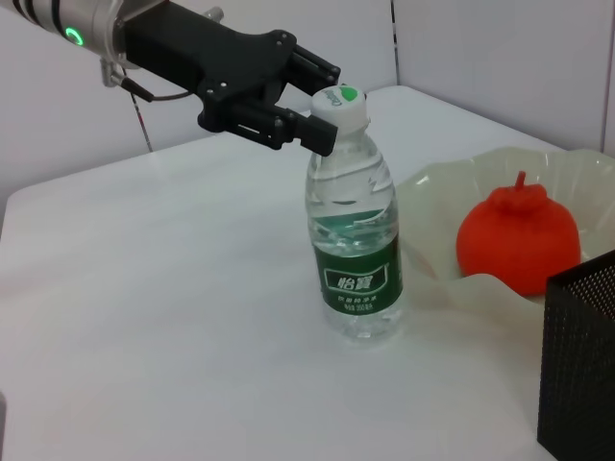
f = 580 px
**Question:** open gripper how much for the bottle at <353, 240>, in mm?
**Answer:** 60 mm

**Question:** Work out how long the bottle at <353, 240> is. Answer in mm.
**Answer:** 175 mm

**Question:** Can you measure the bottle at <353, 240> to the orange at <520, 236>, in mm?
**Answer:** 128 mm

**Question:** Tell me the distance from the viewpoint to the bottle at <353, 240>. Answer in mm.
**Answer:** 376 mm

